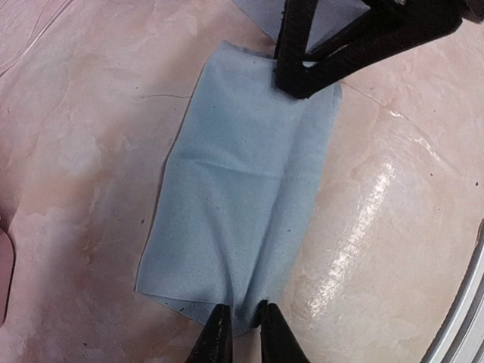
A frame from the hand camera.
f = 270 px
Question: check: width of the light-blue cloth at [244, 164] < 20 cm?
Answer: Yes

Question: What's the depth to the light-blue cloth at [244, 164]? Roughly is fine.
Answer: 12 cm

